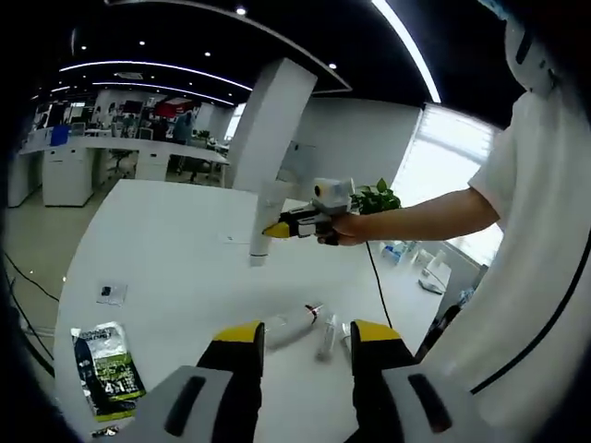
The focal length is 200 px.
the point at <276, 108> camera depth	2.384 m
lens-to-point at <394, 274> distance	0.816 m
depth excess of the point at <327, 149> over the potted plant at <377, 198>	2.145 m
depth at the point at <255, 259>	0.394 m
the white table at <166, 249> depth from viewpoint	0.405 m
est. distance the potted plant at <377, 198> to the point at <255, 259>	0.896 m
the point at <305, 360> depth estimate	0.295 m
